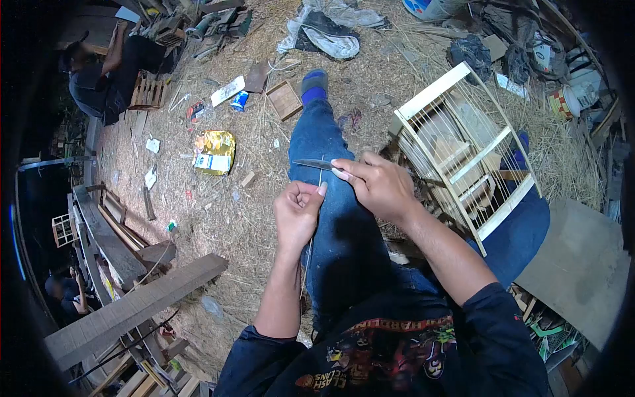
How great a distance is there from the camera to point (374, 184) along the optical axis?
295 millimetres

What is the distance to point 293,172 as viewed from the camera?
0.403m

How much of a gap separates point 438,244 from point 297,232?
225 mm

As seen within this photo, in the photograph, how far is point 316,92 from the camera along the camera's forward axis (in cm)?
71.3

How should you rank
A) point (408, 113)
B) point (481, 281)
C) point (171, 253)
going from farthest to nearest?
1. point (171, 253)
2. point (408, 113)
3. point (481, 281)

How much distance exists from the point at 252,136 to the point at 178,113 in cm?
65.8

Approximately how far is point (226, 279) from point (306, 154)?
2.959 ft

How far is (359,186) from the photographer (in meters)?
0.326

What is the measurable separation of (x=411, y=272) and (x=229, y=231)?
0.838m

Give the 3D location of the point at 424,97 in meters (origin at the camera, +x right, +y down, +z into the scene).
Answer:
(0.182, -0.197, 0.306)

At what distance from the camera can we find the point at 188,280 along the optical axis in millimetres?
679

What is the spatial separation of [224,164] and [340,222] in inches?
29.59

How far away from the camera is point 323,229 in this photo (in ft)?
1.212

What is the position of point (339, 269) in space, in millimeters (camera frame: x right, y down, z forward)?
(27, 124, 378)

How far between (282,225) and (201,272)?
718mm

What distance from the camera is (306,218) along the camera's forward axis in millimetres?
319

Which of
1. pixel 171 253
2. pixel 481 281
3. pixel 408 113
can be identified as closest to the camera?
pixel 481 281

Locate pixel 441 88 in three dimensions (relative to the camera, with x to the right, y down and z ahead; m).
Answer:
(0.220, -0.219, 0.294)

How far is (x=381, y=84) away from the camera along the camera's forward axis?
0.710 meters

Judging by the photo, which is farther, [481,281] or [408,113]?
[408,113]

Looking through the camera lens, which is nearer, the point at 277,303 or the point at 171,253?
the point at 277,303

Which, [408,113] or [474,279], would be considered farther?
[408,113]

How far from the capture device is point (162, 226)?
1.062 meters
